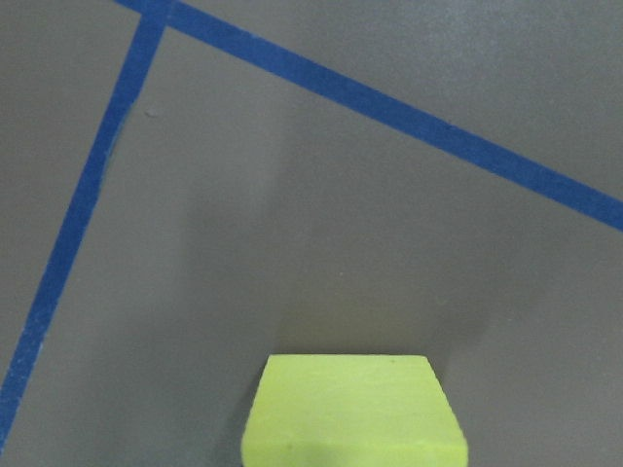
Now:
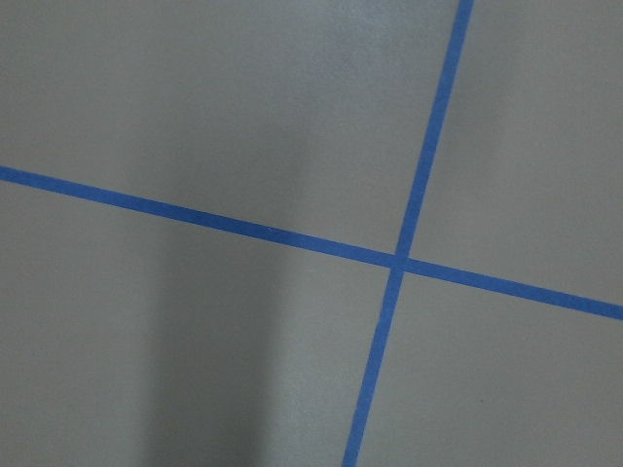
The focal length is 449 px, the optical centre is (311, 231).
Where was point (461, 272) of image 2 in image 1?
out of view
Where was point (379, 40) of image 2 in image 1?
out of view
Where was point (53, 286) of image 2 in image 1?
[460, 347]
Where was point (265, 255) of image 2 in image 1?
out of view
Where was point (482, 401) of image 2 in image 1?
out of view
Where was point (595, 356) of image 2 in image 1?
out of view
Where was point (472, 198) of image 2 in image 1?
out of view
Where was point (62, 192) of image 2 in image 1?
[525, 184]
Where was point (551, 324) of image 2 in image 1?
out of view
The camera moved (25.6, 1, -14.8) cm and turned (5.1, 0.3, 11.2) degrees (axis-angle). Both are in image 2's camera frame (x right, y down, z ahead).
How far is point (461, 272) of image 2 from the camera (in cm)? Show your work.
In image 1: out of view, so can't triangulate
Depth by eye ~ 32.0 cm
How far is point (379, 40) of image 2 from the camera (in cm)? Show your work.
In image 1: out of view, so can't triangulate
Depth by eye ~ 31.3 cm
